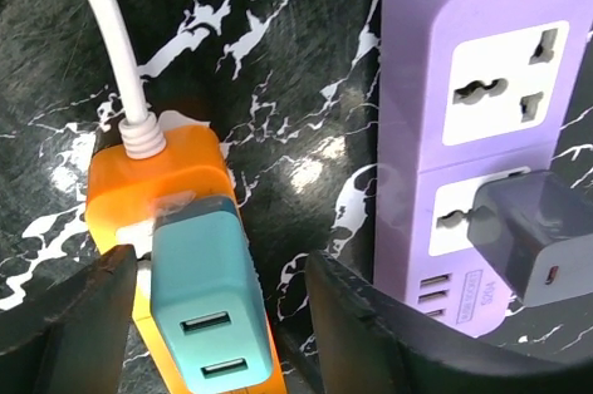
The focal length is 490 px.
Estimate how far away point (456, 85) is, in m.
0.141
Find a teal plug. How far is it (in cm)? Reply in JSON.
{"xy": [207, 296], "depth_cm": 12.1}
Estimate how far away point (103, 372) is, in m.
0.113
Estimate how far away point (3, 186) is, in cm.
17.9
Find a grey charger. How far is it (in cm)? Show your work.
Position in the image: (553, 240)
Opposite edges: (502, 278), (580, 195)
Size in the image = sqrt((580 - 502)**2 + (278 - 195)**2) = 114 px
Actual size ~ 3.5 cm
Distance = focal length * actual size / size in the image = 490 * 3.5 / 114 = 15.0 cm
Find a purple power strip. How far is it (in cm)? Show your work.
Position in the image: (478, 121)
Opposite edges: (381, 106), (551, 157)
Size in the image = sqrt((551 - 381)**2 + (157 - 106)**2) = 177 px
Actual size ~ 5.9 cm
Distance = focal length * actual size / size in the image = 490 * 5.9 / 177 = 16.3 cm
